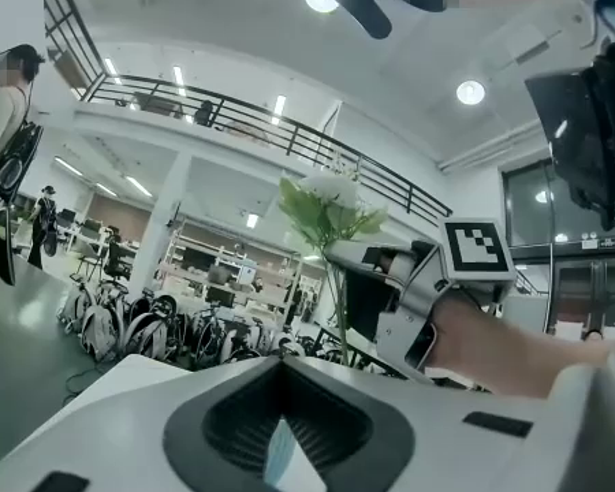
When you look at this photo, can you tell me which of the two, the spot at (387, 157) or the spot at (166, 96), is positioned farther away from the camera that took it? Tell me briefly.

The spot at (387, 157) is the more distant one.

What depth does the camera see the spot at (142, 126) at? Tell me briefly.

It's roughly 2.23 metres from the lens.

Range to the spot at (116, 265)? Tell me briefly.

Maybe 3.06 metres.

